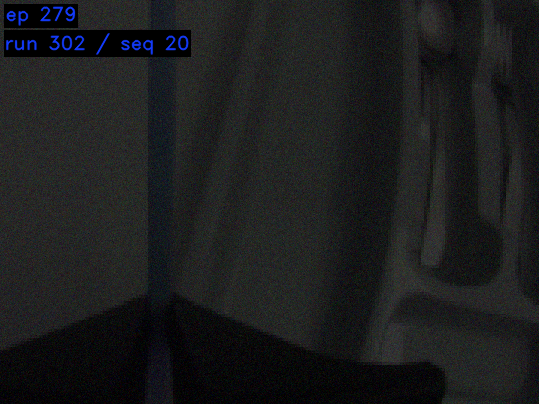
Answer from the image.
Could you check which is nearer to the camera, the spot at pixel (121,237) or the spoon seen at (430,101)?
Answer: spot at pixel (121,237)
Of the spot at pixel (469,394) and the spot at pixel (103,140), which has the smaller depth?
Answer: spot at pixel (469,394)
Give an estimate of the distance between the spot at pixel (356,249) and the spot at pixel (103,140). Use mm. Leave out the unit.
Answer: 159
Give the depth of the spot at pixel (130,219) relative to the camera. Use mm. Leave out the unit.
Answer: 209
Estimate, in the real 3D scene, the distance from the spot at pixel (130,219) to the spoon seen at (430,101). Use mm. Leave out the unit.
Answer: 204
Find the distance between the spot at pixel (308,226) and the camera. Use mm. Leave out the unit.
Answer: 216
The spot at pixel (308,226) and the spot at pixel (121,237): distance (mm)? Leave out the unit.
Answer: 102
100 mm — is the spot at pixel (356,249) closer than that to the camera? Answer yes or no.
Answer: no
